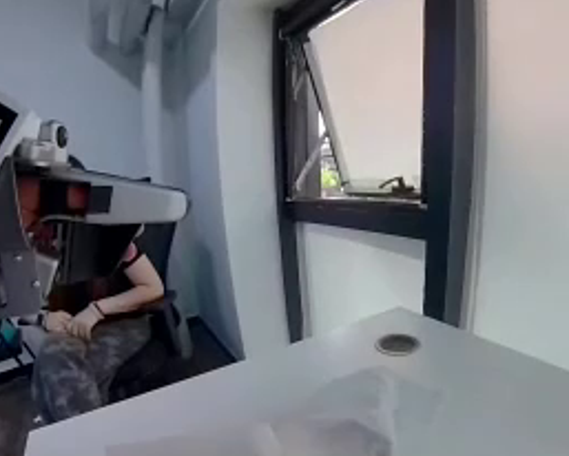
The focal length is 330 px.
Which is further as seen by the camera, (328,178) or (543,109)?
(328,178)

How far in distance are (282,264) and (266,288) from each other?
14.0 cm

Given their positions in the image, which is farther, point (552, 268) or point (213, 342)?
point (213, 342)

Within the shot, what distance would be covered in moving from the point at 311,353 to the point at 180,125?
1974 mm

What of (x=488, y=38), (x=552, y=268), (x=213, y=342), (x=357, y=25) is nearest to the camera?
(x=552, y=268)

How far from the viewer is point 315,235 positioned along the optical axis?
1.51 meters

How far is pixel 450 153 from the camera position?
730mm

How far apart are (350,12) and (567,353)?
1.32 metres

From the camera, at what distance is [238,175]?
1.53 m

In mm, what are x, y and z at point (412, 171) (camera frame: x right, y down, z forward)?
(394, -192, 1032)

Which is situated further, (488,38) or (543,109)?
(488,38)

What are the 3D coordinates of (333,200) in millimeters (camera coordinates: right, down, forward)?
(173, -104, 1250)

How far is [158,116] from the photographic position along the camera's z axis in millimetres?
1929

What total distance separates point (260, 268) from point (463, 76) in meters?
1.19

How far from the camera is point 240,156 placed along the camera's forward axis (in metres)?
1.52

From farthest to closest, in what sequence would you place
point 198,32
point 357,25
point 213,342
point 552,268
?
point 213,342, point 198,32, point 357,25, point 552,268

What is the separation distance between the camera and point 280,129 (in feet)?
5.09

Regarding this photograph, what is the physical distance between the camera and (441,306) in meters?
0.78

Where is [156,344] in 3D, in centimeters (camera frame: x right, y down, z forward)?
(-54.2, 44.6, 135.2)

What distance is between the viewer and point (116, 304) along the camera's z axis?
3.998 ft

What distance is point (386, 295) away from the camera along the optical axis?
1.11 metres

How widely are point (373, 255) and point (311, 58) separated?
935 mm

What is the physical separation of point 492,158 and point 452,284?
0.33 meters
